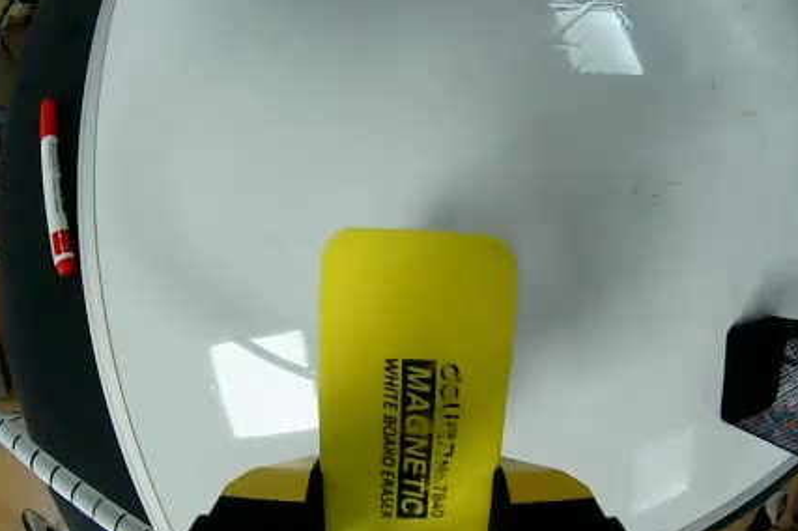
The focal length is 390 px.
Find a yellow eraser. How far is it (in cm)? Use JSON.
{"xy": [417, 303], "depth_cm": 9.5}
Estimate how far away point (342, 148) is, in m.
0.192
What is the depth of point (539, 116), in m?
0.195
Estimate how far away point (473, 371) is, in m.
0.096
